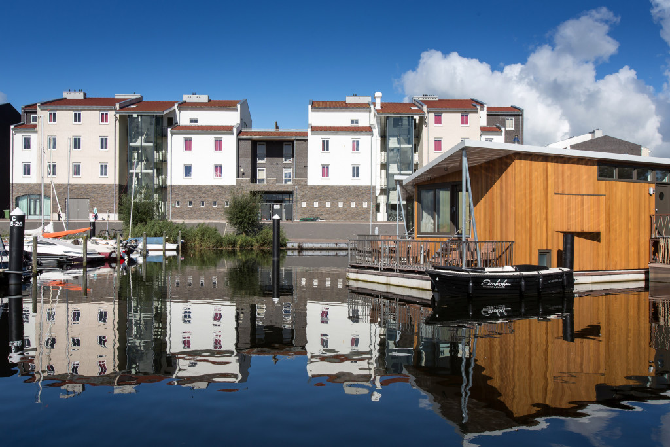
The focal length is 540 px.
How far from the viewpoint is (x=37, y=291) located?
1691 cm

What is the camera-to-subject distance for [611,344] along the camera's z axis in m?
9.20

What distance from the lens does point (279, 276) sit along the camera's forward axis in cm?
2239

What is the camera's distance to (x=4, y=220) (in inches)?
1993

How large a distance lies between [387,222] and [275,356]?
147 feet

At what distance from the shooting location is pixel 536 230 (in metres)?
16.7

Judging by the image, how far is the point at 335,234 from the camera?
5141 cm

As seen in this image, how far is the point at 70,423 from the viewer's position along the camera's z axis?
5.43m

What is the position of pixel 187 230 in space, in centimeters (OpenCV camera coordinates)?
(-1306, 64, 4747)

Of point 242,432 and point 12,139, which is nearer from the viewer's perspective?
point 242,432

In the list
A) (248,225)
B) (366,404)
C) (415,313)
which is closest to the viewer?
(366,404)

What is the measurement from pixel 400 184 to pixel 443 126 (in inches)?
1349

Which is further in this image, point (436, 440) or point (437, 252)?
point (437, 252)

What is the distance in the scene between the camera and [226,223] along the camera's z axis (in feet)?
172

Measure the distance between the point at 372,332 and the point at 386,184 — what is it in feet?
148

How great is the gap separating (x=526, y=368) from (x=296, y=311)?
21.8 feet

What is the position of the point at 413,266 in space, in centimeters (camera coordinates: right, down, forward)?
(248, 135, 1702)

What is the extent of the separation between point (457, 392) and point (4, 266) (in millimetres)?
19074

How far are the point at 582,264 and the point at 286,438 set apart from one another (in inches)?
622

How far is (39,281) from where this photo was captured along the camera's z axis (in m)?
20.4

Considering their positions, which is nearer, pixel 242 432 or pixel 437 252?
pixel 242 432

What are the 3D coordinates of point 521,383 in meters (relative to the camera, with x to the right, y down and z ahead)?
(2.34, 2.02, 6.75)

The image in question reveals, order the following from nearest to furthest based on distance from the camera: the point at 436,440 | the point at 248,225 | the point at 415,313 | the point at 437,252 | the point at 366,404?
the point at 436,440 < the point at 366,404 < the point at 415,313 < the point at 437,252 < the point at 248,225
